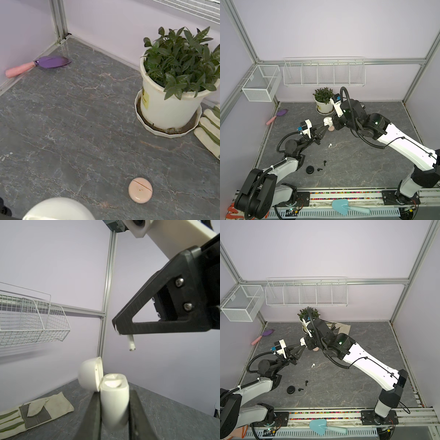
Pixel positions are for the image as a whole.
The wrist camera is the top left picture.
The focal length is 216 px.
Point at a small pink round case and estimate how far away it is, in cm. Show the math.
Location: (140, 190)
Edges: (128, 190), (152, 190)
Size in the image = 152 - 128 = 24 px
Actual size ~ 5.0 cm
Depth = focal length * actual size / size in the image = 216 * 5.0 / 24 = 45.0 cm
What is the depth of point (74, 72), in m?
0.666
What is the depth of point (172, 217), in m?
0.435
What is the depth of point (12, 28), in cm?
63.3
